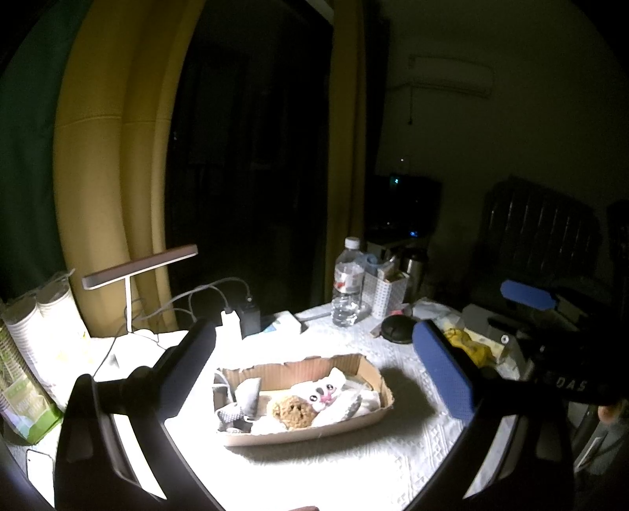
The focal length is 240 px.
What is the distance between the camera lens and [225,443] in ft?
0.797

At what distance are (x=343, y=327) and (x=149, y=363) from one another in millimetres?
455

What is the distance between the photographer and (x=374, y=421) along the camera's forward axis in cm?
30.7

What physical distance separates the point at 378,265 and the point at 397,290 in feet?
0.292

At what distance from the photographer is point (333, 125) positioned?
0.987 metres

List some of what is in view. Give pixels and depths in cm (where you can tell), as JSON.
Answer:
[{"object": "brown fuzzy toy", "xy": [292, 410], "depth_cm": 29.3}, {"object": "shallow cardboard box", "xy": [366, 364], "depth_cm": 38.9}, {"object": "water bottle", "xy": [348, 283]}, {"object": "desk lamp", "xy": [138, 267], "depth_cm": 20.1}, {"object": "white cat-face plush", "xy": [322, 391], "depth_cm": 34.5}]

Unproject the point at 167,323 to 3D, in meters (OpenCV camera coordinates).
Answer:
(-0.418, 0.202, 0.580)

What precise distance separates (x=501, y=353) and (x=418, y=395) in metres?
0.243

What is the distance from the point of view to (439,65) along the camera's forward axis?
1.274 meters

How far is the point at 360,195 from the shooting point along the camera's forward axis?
1175 millimetres

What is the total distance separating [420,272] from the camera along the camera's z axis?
2.199 ft

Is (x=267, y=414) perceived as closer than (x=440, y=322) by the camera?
Yes

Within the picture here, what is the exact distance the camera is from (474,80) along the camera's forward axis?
3.785ft

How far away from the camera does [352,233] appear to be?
4.066 feet

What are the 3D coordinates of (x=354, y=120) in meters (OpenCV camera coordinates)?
(0.200, -0.637, 1.012)

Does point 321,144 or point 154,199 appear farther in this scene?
point 321,144

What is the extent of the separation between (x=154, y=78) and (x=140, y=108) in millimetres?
75

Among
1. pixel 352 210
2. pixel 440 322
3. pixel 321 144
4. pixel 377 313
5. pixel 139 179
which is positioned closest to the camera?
pixel 139 179
